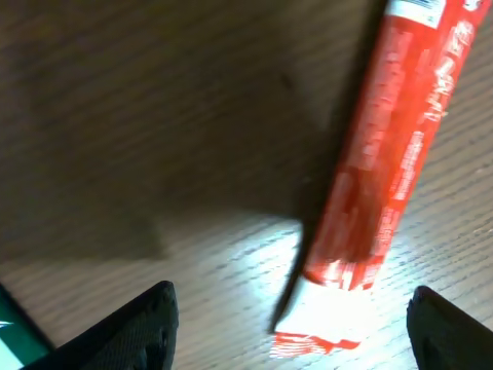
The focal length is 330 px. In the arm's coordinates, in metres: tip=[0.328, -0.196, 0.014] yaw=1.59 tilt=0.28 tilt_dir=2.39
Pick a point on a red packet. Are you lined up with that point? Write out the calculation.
Red packet: pixel (428, 26)
Where the gripper would land: (280, 265)
Error right in the picture: about 0.039 m
Error up in the picture: about 0.076 m
Picture right, in the arm's axes = (cos(yaw), sin(yaw)) = (cos(1.59), sin(1.59)) = (-0.019, 1.000)
Picture up, in the arm's axes = (-sin(yaw), cos(yaw)) = (-1.000, -0.019)
Move = error right * picture right + error up * picture up = 0.039 * (-0.019, 1.000) + 0.076 * (-1.000, -0.019) = (-0.077, 0.038) m
New position = tip + move = (0.328, -0.196) + (-0.077, 0.038) = (0.251, -0.158) m
Length of the move = sqrt((-0.077)^2 + 0.038^2) = 0.086 m
Lined up (within 0.02 m)? 0.086 >= 0.02, so no
